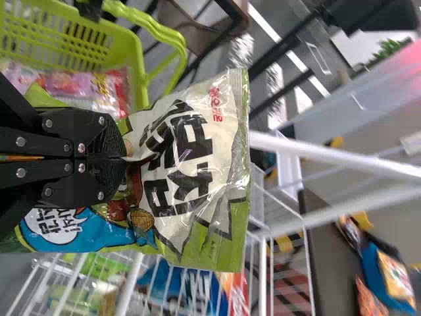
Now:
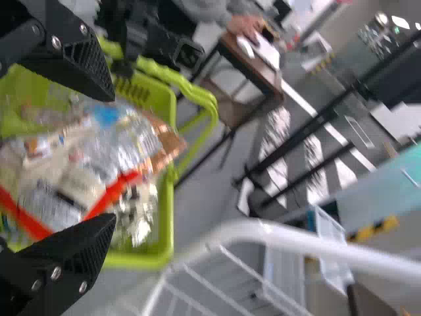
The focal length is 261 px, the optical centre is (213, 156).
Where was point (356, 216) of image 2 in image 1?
[309, 137]
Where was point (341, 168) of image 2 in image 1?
[299, 95]
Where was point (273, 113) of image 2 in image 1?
[237, 39]
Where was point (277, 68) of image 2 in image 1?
out of view
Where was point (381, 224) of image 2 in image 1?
[330, 143]
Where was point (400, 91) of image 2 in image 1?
[359, 17]
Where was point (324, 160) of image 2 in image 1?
[285, 87]
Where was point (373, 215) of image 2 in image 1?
[324, 136]
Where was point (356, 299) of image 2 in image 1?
[305, 200]
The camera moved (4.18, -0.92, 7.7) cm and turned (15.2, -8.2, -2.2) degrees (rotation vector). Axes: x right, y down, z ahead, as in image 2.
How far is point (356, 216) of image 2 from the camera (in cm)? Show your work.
Same point in image 1: (309, 137)
Lens distortion: small
Corrected for the turn = (309, 137) rotated by (-15.2, 8.2, 2.2) degrees = (356, 213)
Parallax in y = 213 - 216 = -3 px, too small to triangulate
Estimated depth ≈ 184.6 cm
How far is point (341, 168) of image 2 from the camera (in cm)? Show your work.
Same point in image 1: (299, 95)
Lens distortion: small
Corrected for the turn = (299, 95) rotated by (-15.2, 8.2, 2.2) degrees = (341, 168)
Parallax in x = 341 - 341 = 0 px, too small to triangulate
Estimated depth ≈ 407.4 cm
